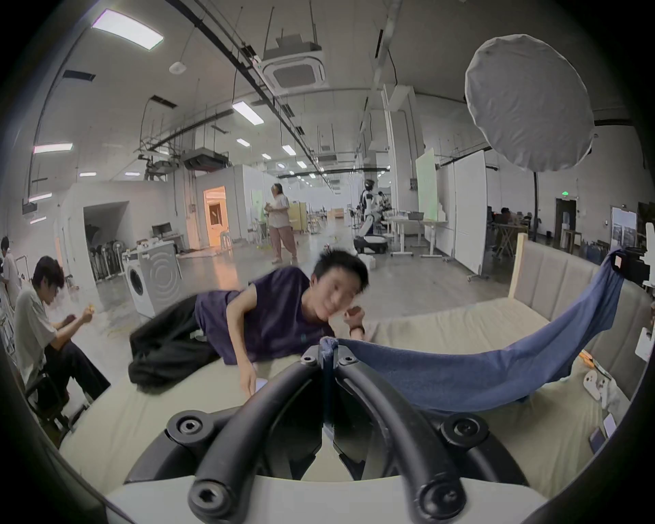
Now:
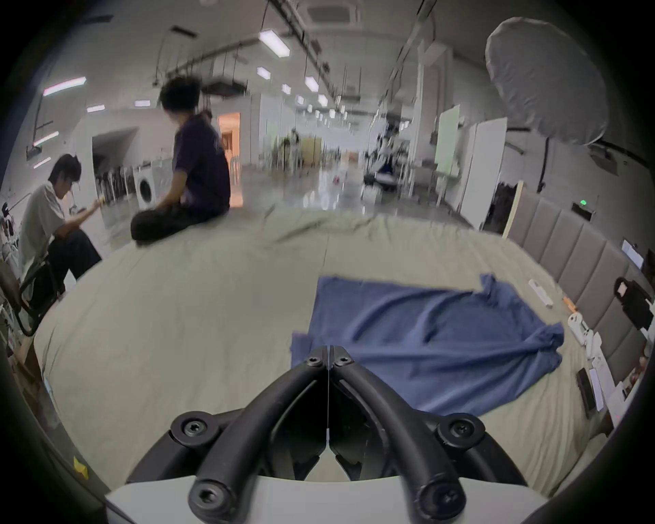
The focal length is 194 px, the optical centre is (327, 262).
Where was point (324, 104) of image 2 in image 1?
[304, 167]
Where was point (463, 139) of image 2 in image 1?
[443, 180]
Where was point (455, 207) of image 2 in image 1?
[449, 253]
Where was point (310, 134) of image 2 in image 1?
[294, 200]
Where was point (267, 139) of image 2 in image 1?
[254, 211]
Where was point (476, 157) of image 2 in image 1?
[460, 196]
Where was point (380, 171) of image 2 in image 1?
[368, 233]
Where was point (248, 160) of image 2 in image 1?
[238, 235]
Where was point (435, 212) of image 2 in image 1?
[430, 263]
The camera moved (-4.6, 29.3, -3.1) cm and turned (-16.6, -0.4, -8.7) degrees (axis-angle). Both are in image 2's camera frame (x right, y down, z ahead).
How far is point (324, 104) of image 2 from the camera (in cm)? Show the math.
In image 1: (304, 167)
Lens distortion: too large to triangulate
Estimated depth ≈ 537.2 cm
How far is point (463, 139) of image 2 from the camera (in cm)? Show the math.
In image 1: (443, 180)
Lens distortion: too large to triangulate
Estimated depth ≈ 261.4 cm
